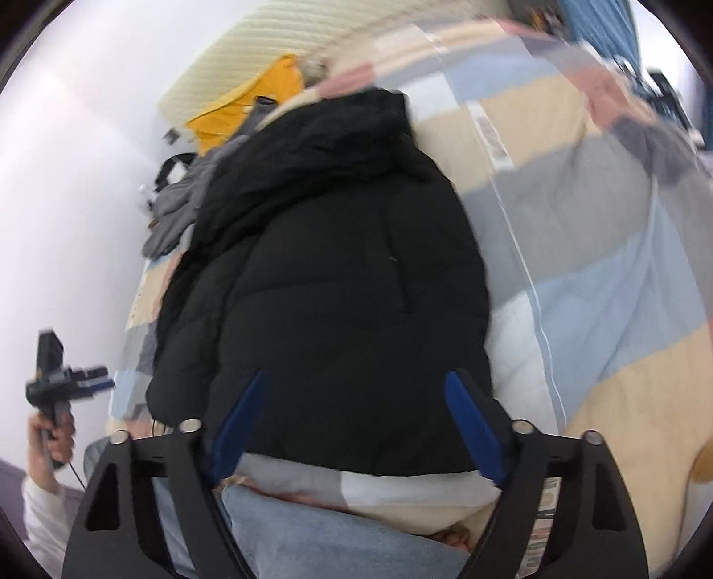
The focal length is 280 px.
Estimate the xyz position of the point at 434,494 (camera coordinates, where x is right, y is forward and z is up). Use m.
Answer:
(0.060, 0.158, -0.147)

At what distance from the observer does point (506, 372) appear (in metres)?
0.188

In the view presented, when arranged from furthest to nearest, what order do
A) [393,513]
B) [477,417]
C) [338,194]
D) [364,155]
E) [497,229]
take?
[338,194]
[364,155]
[497,229]
[393,513]
[477,417]

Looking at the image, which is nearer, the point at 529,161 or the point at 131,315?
the point at 529,161

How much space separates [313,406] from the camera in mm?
185

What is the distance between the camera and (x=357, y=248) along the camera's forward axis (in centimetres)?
27.6

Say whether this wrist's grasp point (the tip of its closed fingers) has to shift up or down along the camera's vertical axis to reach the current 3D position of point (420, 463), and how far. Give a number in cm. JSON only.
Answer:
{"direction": "down", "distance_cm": 6.6}

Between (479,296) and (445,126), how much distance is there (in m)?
0.326

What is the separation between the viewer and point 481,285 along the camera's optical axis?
21.5cm

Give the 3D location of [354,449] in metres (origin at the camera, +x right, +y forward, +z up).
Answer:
(0.000, 0.162, -0.101)

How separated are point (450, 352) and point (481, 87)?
20.06 inches

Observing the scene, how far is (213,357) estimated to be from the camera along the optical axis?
0.265 m

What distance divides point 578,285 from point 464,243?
11.5cm

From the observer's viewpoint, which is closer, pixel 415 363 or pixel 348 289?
pixel 415 363

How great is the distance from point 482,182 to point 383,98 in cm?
21.1

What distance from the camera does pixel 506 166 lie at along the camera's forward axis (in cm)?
26.2

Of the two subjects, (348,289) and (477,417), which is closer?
(477,417)

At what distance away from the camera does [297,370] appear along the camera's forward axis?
0.206 meters

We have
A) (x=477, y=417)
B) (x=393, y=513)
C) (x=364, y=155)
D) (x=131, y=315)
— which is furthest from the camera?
(x=131, y=315)

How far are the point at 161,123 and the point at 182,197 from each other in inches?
38.48

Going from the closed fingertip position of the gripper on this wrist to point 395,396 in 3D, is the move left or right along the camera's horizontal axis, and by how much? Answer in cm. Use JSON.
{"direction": "right", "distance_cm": 2.7}

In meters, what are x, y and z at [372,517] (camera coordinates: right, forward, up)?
(0.016, 0.169, -0.180)

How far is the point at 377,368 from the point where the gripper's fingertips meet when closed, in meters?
0.068

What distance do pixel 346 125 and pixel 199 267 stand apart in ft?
1.219

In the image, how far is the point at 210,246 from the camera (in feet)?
1.485

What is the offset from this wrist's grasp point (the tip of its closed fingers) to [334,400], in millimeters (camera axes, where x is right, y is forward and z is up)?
(-15, 55, -37)

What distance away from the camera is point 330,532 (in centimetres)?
15.7
